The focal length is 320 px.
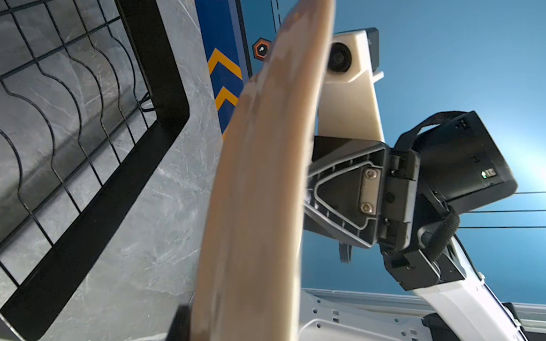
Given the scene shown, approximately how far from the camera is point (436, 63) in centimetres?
64.5

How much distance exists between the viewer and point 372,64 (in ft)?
0.775

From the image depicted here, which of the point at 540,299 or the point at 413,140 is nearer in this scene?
the point at 413,140

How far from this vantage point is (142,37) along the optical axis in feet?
1.108

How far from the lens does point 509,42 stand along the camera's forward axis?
24.32 inches

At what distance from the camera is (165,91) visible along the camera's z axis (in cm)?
37.5

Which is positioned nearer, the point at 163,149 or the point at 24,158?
the point at 24,158

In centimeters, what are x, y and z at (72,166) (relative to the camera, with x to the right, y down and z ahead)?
(-19.4, -0.3, 27.7)

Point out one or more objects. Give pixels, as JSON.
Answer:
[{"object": "plate", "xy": [261, 208]}]

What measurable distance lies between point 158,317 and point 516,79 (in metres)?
0.705

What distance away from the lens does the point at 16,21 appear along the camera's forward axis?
0.215m

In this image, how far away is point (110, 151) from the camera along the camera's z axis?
33.1 cm

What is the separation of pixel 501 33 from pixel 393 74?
0.170 metres

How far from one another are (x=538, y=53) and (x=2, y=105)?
783 millimetres

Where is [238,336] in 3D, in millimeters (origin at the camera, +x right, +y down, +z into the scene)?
(-8, 30, 65)

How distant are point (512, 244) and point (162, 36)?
31.36 inches

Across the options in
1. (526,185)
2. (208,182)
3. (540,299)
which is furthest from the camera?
(540,299)

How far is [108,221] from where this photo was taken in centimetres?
24.4
